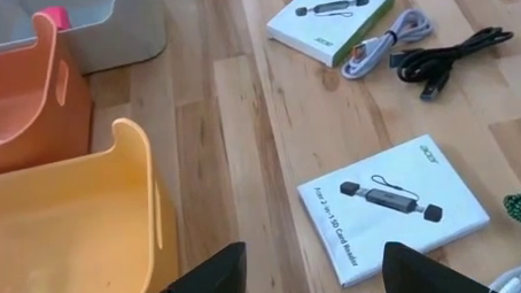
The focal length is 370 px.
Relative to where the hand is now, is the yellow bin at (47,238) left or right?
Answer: left
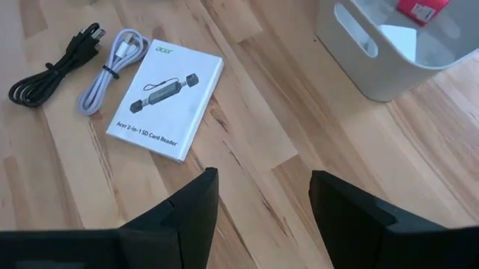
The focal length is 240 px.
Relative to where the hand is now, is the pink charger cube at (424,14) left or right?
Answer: right
